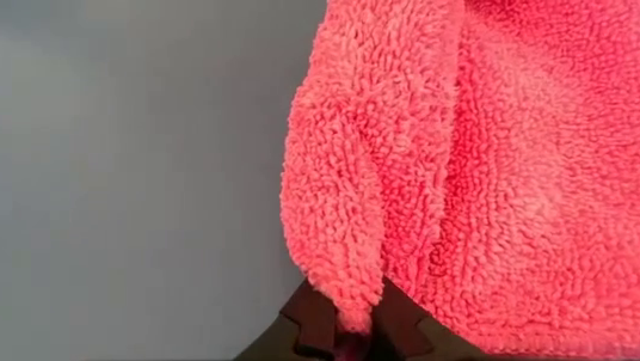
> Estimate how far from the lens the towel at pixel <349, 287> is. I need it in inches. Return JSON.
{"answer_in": 3.3}
